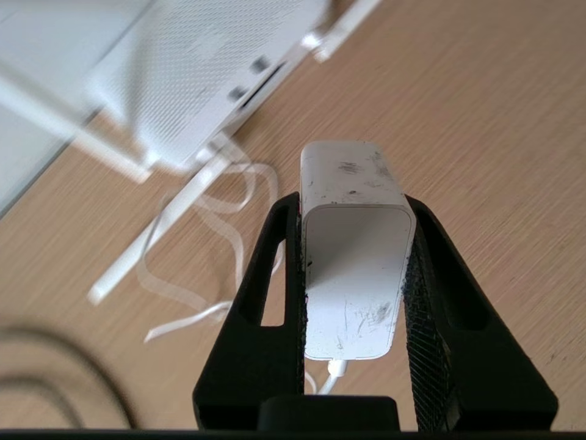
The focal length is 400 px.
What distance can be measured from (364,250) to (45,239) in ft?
1.263

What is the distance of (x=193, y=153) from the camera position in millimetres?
330

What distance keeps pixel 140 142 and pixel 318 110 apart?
0.156 metres

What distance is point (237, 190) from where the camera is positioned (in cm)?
36.6

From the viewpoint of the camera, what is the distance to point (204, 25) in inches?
12.50

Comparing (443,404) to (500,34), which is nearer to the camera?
(443,404)

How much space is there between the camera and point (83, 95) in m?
0.353

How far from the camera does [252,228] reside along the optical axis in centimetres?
36.0

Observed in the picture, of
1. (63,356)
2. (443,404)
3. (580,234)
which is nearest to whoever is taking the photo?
(443,404)

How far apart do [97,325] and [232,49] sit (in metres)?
0.275

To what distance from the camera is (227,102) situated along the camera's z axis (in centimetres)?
32.7

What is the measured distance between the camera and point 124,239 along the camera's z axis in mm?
375

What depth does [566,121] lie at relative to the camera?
321 mm

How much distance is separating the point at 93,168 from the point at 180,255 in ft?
0.386

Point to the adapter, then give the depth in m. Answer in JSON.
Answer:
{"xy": [354, 257], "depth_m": 0.105}

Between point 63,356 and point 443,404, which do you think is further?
point 63,356

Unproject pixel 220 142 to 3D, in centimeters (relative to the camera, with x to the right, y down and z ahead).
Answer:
(-6.2, -6.7, 34.8)

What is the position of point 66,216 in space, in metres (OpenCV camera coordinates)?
(-0.213, -0.003, 0.388)
